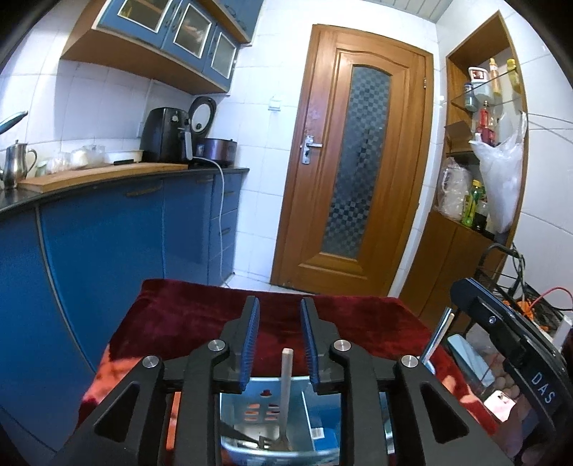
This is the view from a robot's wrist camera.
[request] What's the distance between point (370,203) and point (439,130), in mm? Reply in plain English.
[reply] The real-world distance between point (370,203) and point (439,130) is approximately 711 mm.
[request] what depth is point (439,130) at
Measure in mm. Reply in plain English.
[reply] Point (439,130) appears at a camera distance of 1006 mm.
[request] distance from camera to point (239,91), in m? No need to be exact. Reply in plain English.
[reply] Point (239,91) appears at a camera distance of 1.21 m.
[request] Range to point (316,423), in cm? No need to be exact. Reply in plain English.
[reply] From the lens, point (316,423) is about 19 cm away.
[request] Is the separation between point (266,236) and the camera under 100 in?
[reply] Yes.
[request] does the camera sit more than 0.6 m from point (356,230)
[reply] Yes.
